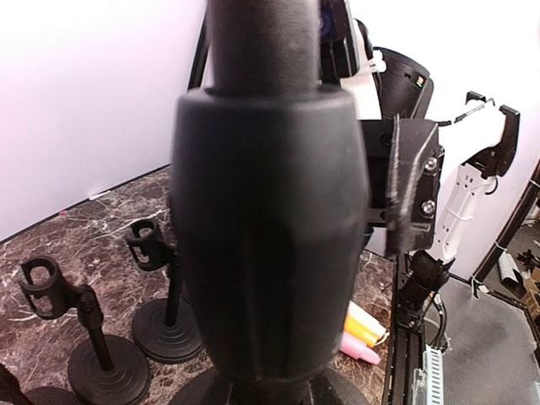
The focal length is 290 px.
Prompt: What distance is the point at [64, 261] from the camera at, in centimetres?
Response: approximately 42 centimetres

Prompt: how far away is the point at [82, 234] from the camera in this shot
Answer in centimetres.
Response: approximately 50 centimetres

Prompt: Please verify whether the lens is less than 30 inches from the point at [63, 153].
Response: yes

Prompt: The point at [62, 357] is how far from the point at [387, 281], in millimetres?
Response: approximately 665 millimetres

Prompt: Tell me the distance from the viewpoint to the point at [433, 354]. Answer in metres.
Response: approximately 0.45 metres

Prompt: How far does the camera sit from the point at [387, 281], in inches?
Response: approximately 25 inches

